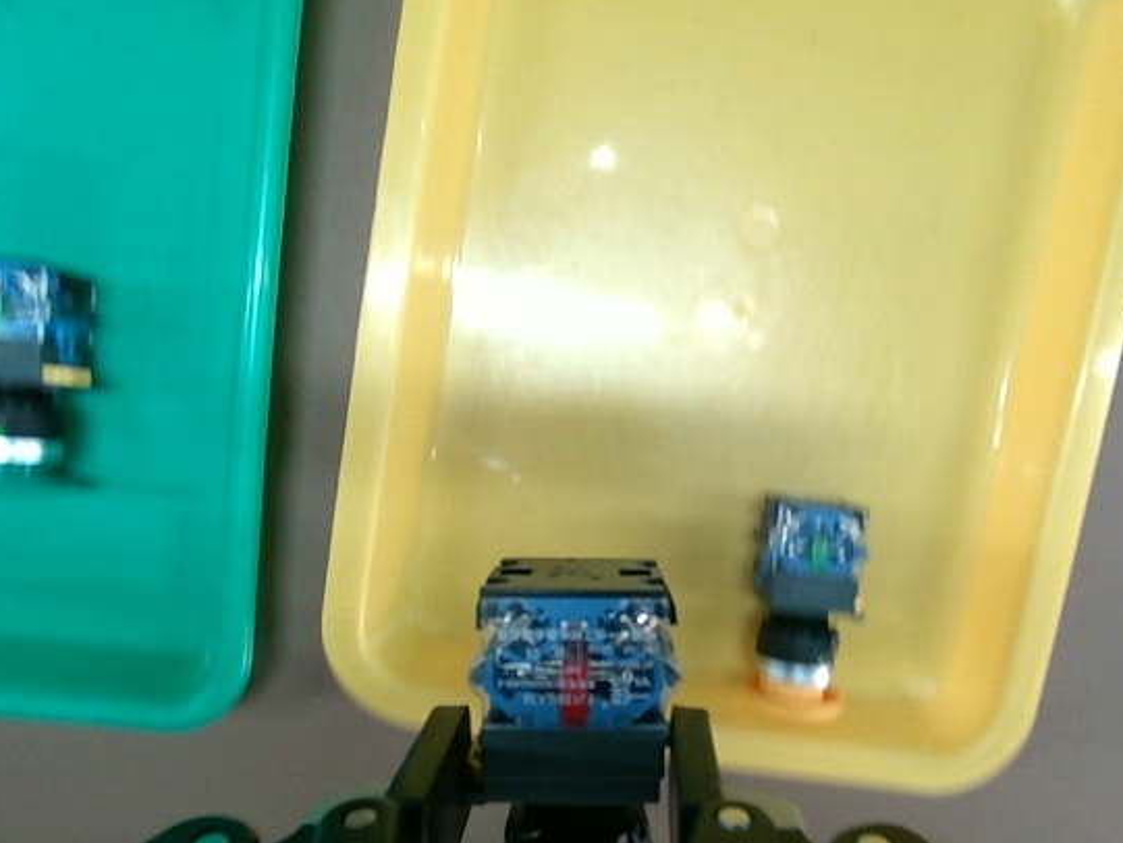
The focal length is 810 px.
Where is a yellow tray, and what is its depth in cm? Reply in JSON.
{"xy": [733, 233], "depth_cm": 29.8}
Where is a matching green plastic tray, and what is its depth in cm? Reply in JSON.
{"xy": [129, 88], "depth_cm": 27.9}
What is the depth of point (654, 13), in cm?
28.6
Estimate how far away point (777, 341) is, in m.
0.304
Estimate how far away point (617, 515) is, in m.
0.309
